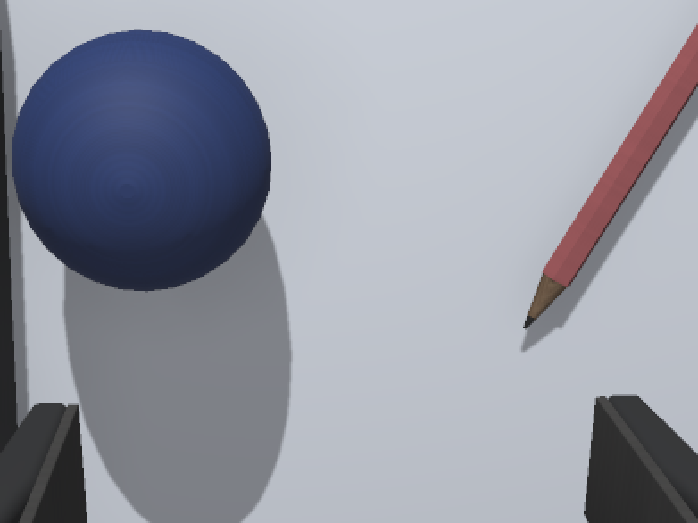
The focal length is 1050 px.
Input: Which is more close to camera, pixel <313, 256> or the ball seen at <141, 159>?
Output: The ball seen at <141, 159>, I think.
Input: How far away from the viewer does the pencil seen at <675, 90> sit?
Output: 30.2 cm or so.
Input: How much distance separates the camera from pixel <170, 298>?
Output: 31.8 cm.
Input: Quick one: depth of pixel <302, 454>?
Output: Maybe 33.6 cm.
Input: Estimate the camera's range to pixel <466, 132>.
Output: Roughly 31.0 cm.
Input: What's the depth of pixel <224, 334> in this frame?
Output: I'd estimate 32.2 cm.
